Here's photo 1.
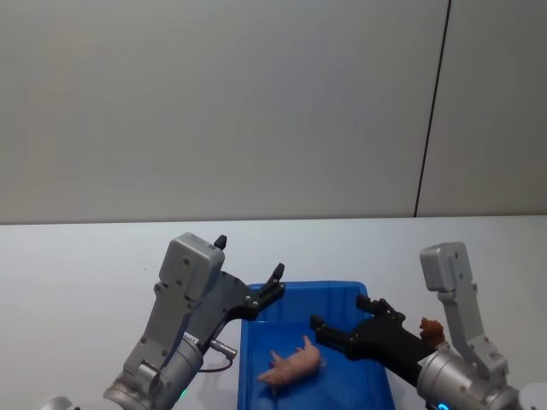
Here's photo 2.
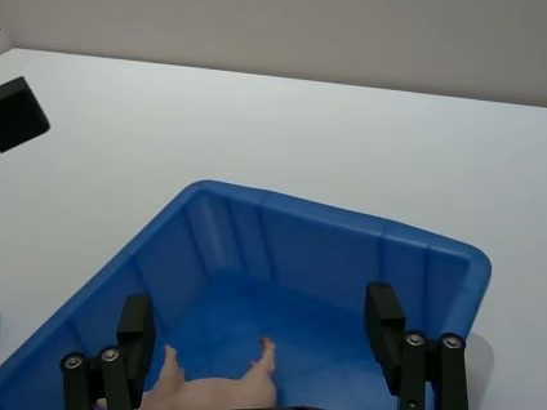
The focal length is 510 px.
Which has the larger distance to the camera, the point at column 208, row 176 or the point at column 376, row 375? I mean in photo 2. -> the point at column 208, row 176
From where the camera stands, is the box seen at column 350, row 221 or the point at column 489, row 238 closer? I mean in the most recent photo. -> the box seen at column 350, row 221
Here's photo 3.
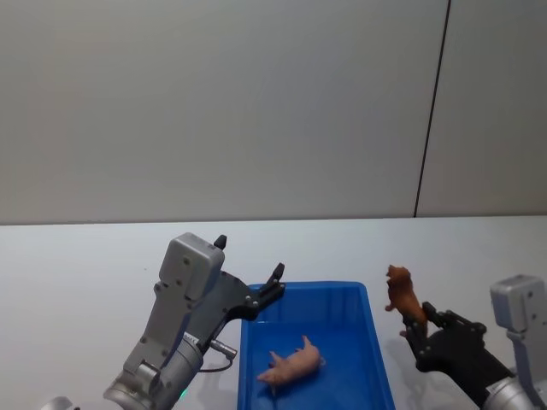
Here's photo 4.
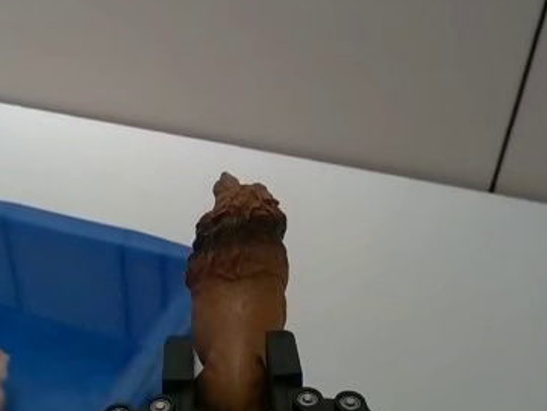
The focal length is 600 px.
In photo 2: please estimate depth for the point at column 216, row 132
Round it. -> roughly 50 cm
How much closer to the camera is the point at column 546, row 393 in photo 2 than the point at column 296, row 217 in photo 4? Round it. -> 20 cm
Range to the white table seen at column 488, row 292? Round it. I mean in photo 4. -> roughly 40 cm
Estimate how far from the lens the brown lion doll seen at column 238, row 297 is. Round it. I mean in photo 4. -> roughly 17 cm
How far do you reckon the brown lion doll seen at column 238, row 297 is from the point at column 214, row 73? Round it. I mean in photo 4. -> roughly 40 cm
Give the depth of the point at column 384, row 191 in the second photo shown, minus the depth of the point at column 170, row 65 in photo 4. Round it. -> -15 cm
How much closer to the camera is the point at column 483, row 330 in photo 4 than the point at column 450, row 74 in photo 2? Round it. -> 10 cm
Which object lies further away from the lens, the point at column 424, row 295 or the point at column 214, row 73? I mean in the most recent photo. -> the point at column 214, row 73
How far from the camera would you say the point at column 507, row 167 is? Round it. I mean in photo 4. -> roughly 51 cm
